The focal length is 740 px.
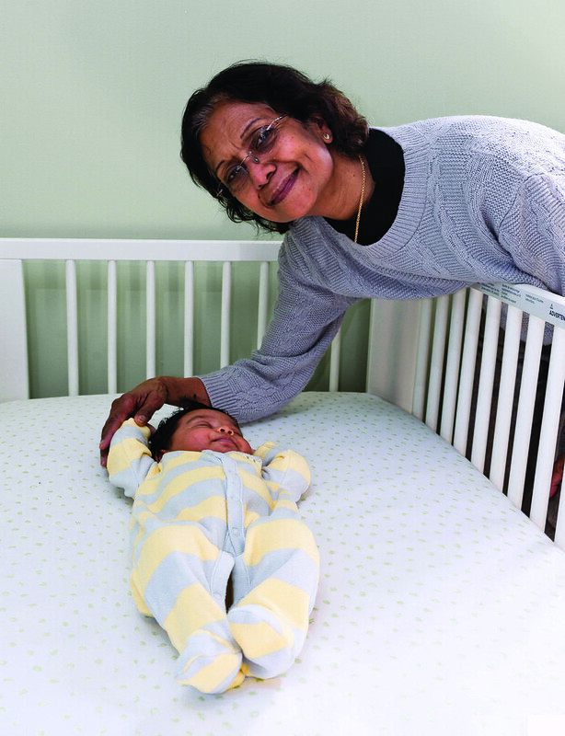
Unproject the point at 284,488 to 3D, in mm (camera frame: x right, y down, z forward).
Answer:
(3, 172, 1052)

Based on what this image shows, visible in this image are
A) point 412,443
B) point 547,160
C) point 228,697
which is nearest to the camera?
point 228,697

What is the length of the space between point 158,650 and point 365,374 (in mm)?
1078

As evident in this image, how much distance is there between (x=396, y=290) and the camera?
1.24 meters

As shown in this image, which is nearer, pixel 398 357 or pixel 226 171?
pixel 226 171

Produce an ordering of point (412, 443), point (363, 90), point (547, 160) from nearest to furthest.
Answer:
point (547, 160)
point (412, 443)
point (363, 90)

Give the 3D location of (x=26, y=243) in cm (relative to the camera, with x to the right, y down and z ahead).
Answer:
(-49, -24, 140)

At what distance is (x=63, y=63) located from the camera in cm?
143

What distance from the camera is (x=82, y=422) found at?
134 cm

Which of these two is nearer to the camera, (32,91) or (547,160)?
(547,160)

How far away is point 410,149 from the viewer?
112cm

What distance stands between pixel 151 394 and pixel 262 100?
1.68 ft

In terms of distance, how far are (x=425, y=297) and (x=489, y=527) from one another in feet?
1.42

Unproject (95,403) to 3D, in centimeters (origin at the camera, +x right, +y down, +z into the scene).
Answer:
(-36, 7, 143)

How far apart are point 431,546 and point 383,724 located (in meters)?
0.33

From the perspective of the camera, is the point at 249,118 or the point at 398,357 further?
the point at 398,357

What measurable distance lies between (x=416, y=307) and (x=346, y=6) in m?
0.64

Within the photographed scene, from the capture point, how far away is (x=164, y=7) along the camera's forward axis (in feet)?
4.72

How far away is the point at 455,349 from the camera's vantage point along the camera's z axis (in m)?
1.32

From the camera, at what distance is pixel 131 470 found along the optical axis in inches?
42.2

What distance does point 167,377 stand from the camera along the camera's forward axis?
1.31 metres

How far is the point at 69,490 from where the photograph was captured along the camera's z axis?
1.10 m

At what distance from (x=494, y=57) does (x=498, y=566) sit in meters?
1.16
